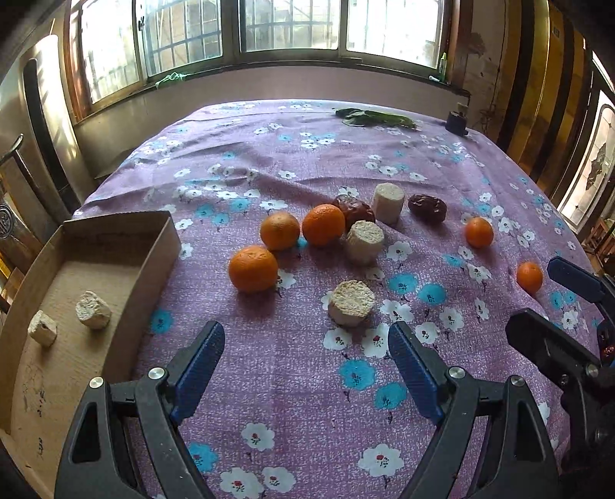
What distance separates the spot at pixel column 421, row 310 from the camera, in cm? 15.8 cm.
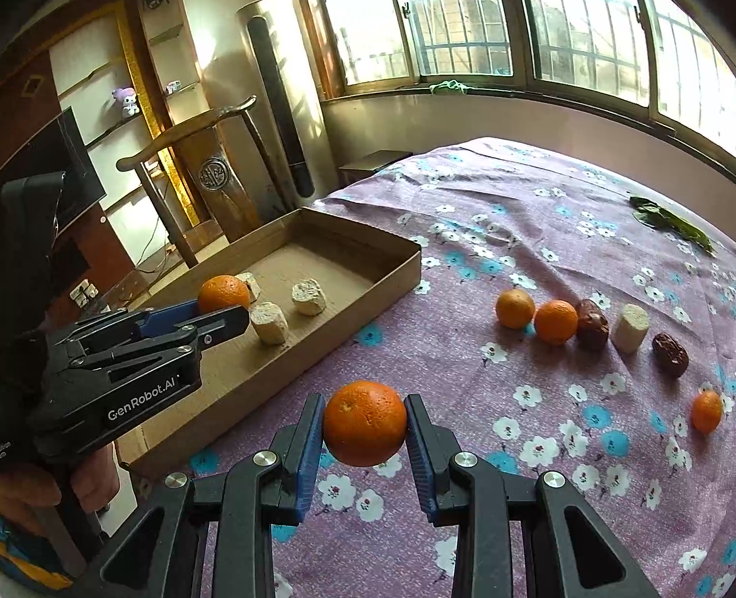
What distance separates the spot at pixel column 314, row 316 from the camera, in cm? 27.0 cm.
